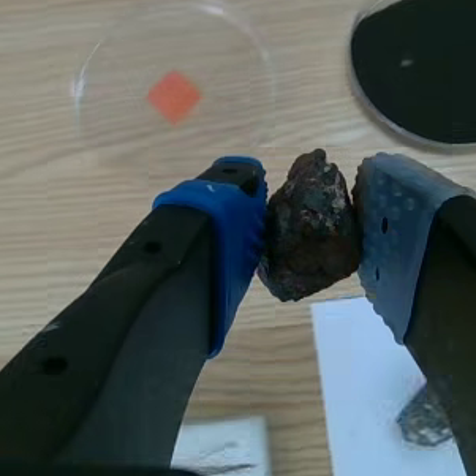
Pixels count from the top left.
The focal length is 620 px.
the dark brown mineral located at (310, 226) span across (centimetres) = 2
